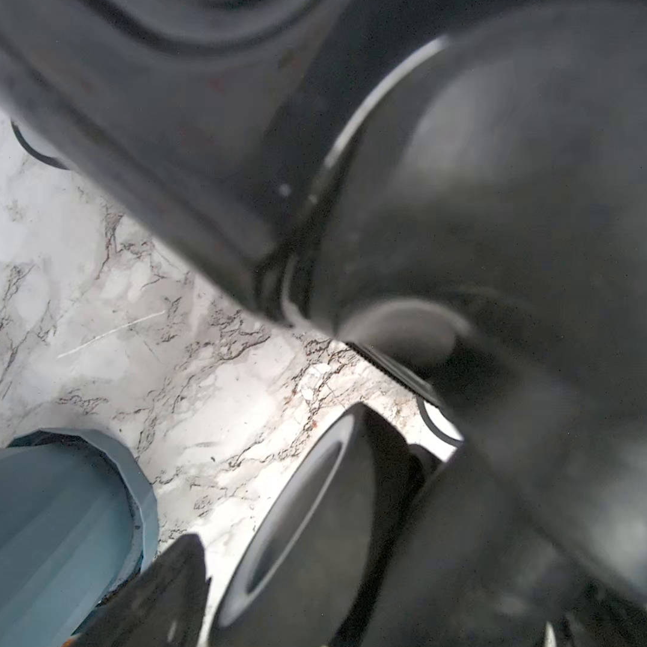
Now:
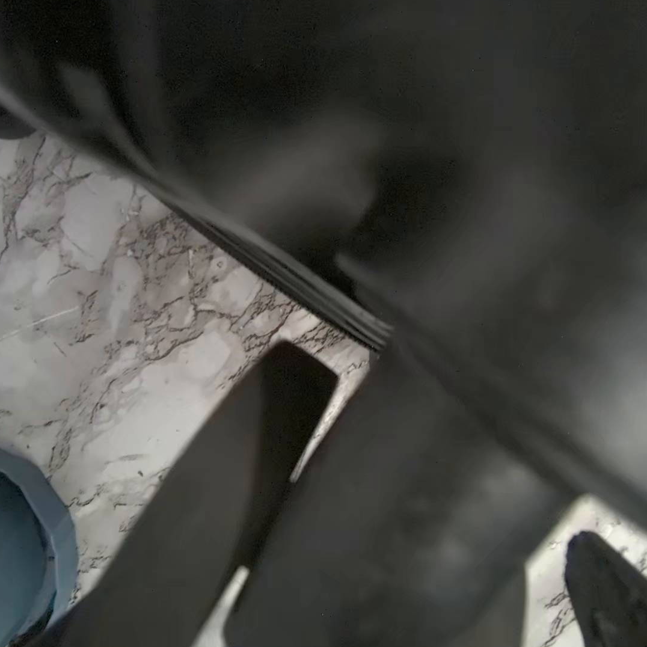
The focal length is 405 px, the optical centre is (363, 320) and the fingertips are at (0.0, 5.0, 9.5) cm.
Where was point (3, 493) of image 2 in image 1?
[102, 470]
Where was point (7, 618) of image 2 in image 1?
[102, 577]
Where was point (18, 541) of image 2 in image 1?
[113, 512]
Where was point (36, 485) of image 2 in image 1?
[128, 464]
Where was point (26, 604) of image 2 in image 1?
[117, 566]
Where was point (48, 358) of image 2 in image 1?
[139, 355]
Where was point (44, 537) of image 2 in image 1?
[133, 510]
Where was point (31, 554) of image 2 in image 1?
[122, 523]
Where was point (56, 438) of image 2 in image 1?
[144, 424]
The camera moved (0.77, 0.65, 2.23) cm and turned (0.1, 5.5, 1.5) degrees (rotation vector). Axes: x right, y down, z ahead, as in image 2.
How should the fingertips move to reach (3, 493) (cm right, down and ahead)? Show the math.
Match in image 1: (102, 470)
Lens distortion: small
Without the rotation = (102, 470) rotated by (-0.1, -5.5, -1.5) degrees = (47, 489)
Shift in x = 47 - 3 = 44 px
Pixels from centre = 47 - 363 = -316 px
Depth = (focal length × move right - pixels from centre × move ahead) / shift = (405 × 0.77 - (-316) × 2.23) / 44 = (311.85 - (-704.68)) / 44 = 1016.53 / 44 = 23.1 cm
Right of the camera ≈ -20.6 cm
Down from the camera ≈ 9.3 cm
Offset = (right, down, depth) - fingertips = (-20.6, 9.3, 23.1) - (0.0, 5.0, 9.5) = (-20.6, 4.3, 13.6) cm
Would the fingertips close on that exact spot? no
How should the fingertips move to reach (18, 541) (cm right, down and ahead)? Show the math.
Match in image 1: (113, 512)
Lens distortion: small
Without the rotation = (113, 512) rotated by (-0.1, -5.5, -1.5) degrees = (61, 533)
Shift in x = 61 - 18 = 43 px
Pixels from centre = 61 - 363 = -302 px
Depth = (focal length × move right - pixels from centre × move ahead) / shift = (405 × 0.77 - (-302) × 2.23) / 43 = (311.85 - (-673.46)) / 43 = 985.31 / 43 = 22.9 cm
Right of the camera ≈ -19.6 cm
Down from the camera ≈ 11.7 cm
Offset = (right, down, depth) - fingertips = (-19.6, 11.7, 22.9) - (0.0, 5.0, 9.5) = (-19.6, 6.7, 13.4) cm
Would the fingertips close on that exact spot? no
